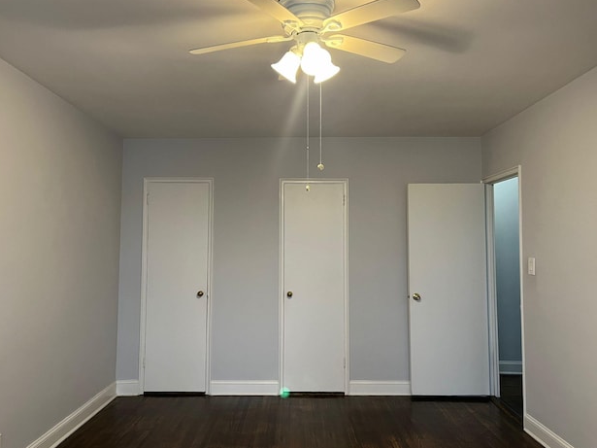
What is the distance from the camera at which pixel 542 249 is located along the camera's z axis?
305cm

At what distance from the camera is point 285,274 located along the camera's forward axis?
4117 mm

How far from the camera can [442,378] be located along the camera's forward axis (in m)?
3.92

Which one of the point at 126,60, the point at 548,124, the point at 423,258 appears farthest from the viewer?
the point at 423,258

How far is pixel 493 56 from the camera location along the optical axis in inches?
93.4

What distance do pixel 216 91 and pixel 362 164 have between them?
1768mm

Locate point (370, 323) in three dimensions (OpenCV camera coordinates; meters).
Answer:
(0.69, 0.95, 4.09)

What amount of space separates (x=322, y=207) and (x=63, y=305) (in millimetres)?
2340

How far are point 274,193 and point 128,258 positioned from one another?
61.1 inches

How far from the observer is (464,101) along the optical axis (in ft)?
10.2

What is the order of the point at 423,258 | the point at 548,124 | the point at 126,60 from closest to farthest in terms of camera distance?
1. the point at 126,60
2. the point at 548,124
3. the point at 423,258

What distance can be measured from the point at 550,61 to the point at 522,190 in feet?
3.77

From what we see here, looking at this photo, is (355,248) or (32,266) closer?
(32,266)

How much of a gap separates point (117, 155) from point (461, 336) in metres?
3.67

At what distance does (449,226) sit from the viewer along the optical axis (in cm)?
400

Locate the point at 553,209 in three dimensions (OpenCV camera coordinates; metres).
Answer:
(1.76, -0.10, 2.91)

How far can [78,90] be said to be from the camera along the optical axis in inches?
116

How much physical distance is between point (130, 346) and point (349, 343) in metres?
2.11

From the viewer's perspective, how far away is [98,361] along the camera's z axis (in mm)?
3720

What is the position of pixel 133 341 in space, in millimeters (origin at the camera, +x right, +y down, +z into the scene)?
(-1584, 1127, 4094)

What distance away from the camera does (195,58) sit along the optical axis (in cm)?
241

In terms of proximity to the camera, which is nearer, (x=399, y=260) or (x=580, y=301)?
(x=580, y=301)

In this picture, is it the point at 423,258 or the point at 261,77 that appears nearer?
the point at 261,77
